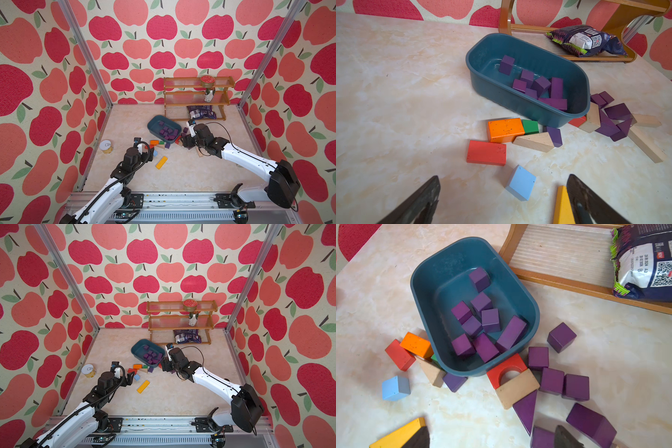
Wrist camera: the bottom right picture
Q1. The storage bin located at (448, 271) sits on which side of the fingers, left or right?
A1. Going by the photo, left.

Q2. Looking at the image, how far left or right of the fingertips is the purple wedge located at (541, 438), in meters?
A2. 0.065 m to the right or so.

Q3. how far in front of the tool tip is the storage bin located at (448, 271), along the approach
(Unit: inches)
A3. That'd be 12.4 in.

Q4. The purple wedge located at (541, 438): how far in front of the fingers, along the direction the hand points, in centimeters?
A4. Around 6.9 cm forward.

